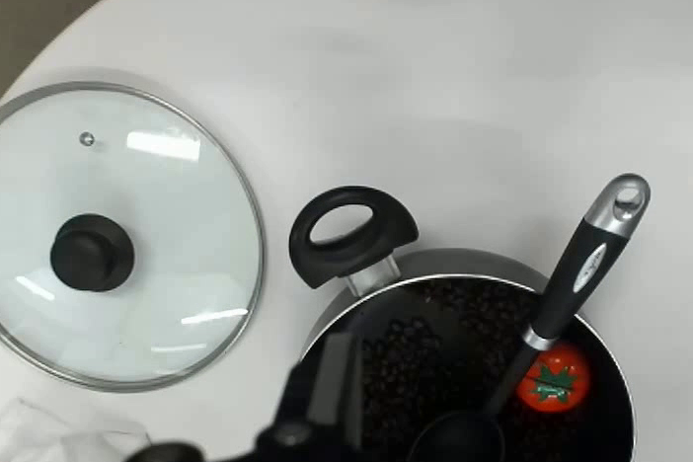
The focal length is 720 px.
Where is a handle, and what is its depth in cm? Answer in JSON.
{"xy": [334, 258], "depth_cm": 46.8}
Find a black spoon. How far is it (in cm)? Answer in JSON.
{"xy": [456, 448], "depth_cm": 53.5}
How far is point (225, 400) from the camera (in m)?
0.62
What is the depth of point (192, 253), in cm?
58.5
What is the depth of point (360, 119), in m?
0.55
